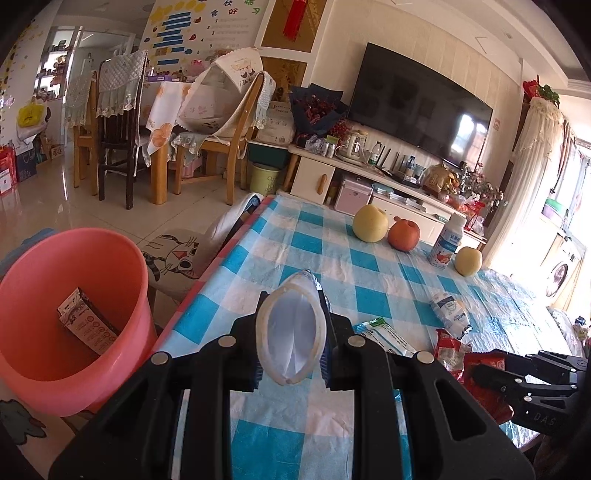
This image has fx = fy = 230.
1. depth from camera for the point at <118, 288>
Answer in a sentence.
The picture puts the point at <118, 288> at a depth of 224 mm.
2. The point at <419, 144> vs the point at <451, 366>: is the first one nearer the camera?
No
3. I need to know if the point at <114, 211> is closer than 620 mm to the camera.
No
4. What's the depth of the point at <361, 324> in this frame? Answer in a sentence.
From the lens, the point at <361, 324> is about 257 mm away.
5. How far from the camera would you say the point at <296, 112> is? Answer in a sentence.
The estimated depth of the point at <296, 112> from the camera is 1384 mm.
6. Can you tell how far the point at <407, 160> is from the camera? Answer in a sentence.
The point at <407, 160> is at a depth of 1595 mm.
